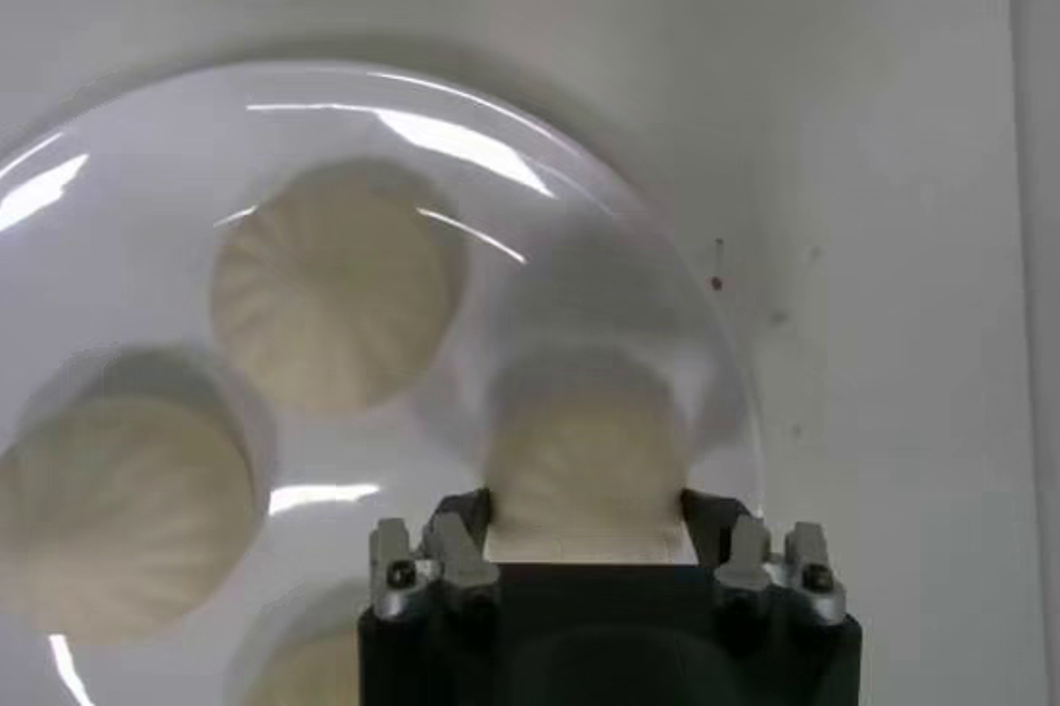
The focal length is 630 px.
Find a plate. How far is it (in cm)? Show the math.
Pixel: (79, 238)
Endpoints: (348, 64), (348, 618)
Span in the image = 618 - 64 = 554 px
Real span ≈ 20.2 cm
Distance = focal length · real span / span in the image = 630 · 20.2 / 554 = 23.0 cm
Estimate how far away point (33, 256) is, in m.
0.212
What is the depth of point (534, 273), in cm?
24.4
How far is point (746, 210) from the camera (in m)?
0.265
